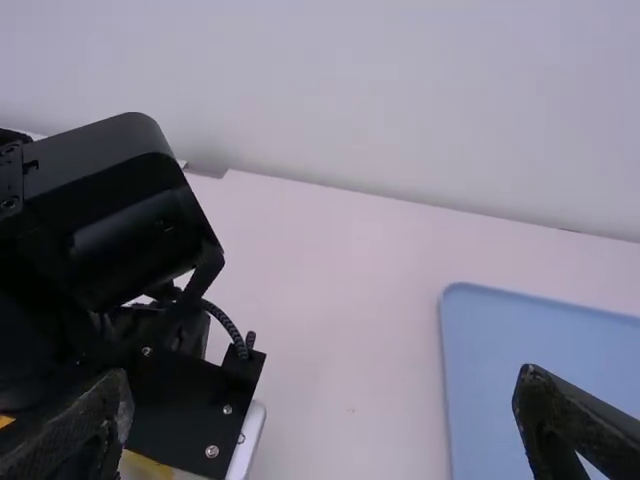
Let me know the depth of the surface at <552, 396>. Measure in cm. 7.9
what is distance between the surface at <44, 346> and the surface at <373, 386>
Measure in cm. 27.7
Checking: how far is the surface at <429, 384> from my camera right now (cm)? 37.0
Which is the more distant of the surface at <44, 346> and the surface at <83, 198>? surface at <44, 346>
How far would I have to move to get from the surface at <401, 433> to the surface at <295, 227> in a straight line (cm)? 28.2
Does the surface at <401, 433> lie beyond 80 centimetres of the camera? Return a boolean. False
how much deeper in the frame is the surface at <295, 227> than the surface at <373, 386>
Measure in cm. 15.8
